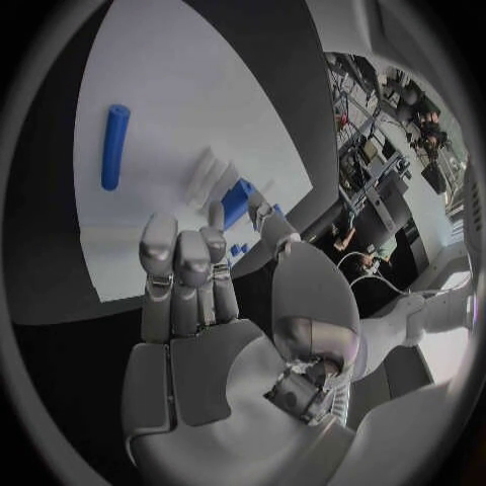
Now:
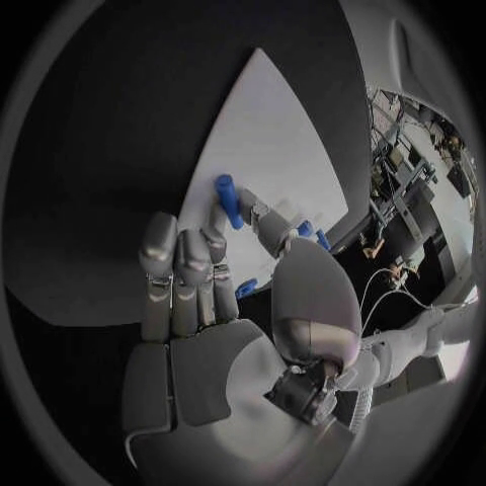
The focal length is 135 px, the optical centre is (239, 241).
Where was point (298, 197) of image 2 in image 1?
[227, 148]
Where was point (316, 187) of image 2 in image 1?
[254, 136]
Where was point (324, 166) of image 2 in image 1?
[259, 103]
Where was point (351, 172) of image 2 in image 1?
[308, 128]
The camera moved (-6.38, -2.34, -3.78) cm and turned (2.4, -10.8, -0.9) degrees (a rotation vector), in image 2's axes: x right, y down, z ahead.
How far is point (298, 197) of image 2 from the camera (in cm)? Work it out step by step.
Same point in image 1: (227, 148)
Lens distortion: too large to triangulate
Estimated depth ≈ 16.3 cm
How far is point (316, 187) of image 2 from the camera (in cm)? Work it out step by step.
Same point in image 1: (254, 136)
Lens distortion: too large to triangulate
Estimated depth ≈ 16.0 cm
